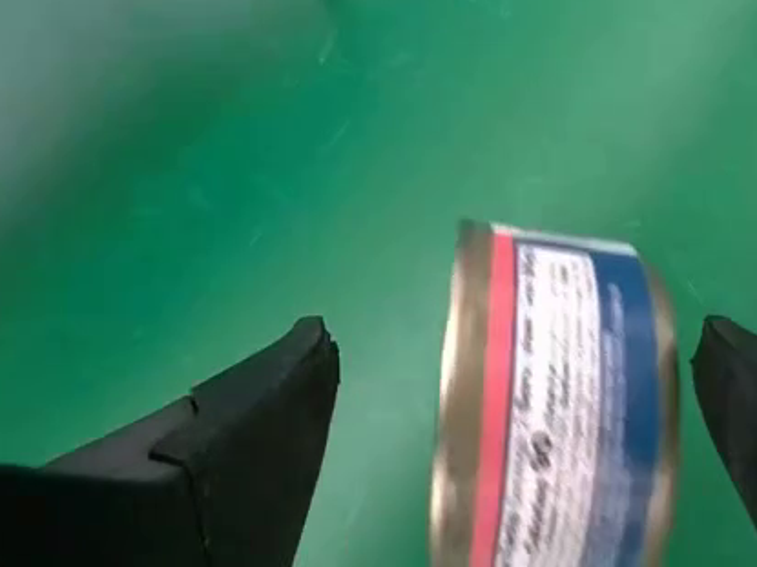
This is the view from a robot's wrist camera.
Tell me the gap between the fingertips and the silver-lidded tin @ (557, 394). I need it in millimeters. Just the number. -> 11
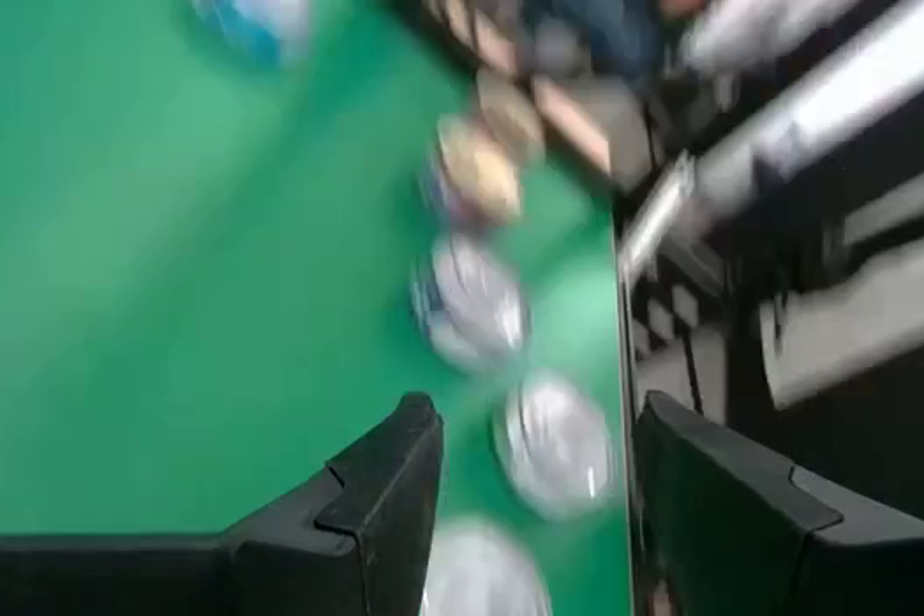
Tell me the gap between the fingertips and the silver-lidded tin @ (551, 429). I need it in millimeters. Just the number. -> 259
